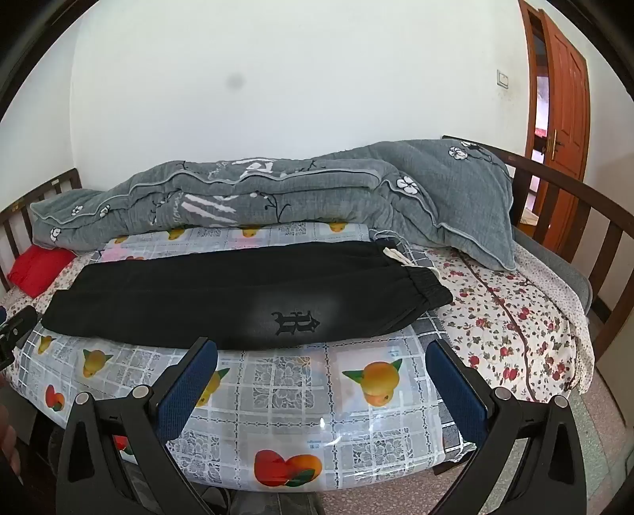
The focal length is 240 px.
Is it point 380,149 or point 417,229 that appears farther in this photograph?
point 380,149

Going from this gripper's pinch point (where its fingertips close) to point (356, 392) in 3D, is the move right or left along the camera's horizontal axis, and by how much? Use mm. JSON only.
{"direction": "right", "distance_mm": 47}

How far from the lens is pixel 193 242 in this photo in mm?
645

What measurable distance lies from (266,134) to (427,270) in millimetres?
762

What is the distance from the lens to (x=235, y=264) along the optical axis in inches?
22.03

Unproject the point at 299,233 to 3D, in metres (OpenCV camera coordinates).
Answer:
(-0.061, -0.099, 0.681)

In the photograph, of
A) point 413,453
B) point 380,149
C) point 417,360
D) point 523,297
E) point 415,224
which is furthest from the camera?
point 380,149

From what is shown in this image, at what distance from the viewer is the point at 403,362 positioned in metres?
0.327

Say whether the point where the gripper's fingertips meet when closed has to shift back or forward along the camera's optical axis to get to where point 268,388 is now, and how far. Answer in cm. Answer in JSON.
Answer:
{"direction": "forward", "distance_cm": 17.2}

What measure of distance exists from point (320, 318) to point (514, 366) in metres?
0.363

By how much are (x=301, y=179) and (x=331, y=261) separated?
9.93 inches

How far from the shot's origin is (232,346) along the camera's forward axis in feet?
1.126

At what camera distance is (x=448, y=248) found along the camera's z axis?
0.648m

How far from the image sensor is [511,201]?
0.538m

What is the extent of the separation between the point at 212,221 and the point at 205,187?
0.113 m

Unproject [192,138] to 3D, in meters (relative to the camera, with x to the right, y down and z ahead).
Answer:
(-0.524, -0.531, 0.788)

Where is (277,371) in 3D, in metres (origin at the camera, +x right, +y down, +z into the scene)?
(-0.062, 0.146, 0.322)

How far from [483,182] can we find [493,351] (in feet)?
1.540

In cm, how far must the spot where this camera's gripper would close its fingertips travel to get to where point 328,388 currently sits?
21.5

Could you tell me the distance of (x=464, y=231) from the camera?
0.530 meters

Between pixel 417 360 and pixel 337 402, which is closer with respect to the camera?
pixel 337 402

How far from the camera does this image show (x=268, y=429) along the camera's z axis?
0.854ft

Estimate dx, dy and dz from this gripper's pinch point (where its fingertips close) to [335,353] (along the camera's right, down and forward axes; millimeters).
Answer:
(19, 88, 218)

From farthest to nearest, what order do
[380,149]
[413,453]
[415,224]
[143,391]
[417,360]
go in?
[380,149] → [415,224] → [417,360] → [413,453] → [143,391]

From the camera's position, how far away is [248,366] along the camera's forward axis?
12.86 inches

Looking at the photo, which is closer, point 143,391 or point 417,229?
point 143,391

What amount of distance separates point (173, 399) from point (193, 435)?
0.907 feet
